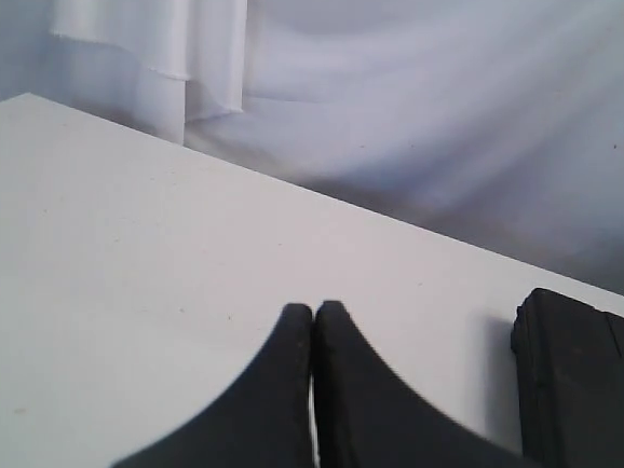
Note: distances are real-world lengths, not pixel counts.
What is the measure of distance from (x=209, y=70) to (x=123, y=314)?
0.467 meters

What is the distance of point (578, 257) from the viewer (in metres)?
0.827

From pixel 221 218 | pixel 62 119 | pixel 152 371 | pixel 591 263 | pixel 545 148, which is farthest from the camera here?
pixel 591 263

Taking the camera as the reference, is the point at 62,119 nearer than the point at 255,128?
Yes

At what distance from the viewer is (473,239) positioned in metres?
0.852

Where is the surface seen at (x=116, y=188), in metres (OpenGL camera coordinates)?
(-0.222, 0.052, -0.602)

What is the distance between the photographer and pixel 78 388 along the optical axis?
1.271 ft

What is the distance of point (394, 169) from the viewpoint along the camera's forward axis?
81.9 cm

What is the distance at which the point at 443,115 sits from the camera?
2.501ft

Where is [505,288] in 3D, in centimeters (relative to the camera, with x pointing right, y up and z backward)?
(22.8, -6.4, -63.1)

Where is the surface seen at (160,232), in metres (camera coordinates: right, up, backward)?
(-0.159, 0.002, -0.556)

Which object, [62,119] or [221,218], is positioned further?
[62,119]

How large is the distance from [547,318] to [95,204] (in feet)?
1.531

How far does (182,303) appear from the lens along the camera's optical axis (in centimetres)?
48.0

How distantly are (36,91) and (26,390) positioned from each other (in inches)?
23.95

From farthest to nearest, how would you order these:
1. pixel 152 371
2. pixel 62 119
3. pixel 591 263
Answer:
pixel 591 263 > pixel 62 119 > pixel 152 371

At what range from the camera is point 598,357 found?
46.7 centimetres

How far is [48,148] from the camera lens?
0.635 meters

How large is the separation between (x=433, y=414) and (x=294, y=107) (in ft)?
2.524

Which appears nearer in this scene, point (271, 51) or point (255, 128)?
point (271, 51)

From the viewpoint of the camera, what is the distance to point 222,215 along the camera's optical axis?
609 millimetres

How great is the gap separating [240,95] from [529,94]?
0.416 m

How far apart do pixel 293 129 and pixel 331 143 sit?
0.065m
